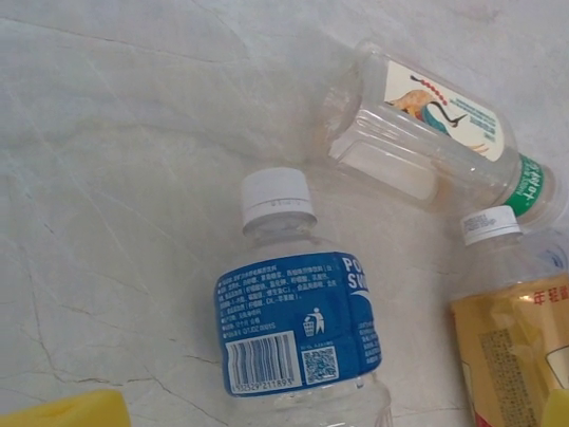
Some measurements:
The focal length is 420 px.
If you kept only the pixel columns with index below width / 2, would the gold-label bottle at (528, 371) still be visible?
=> No.
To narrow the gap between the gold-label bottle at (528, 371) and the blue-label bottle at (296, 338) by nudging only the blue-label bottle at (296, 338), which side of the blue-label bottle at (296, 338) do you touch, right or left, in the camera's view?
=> Left.
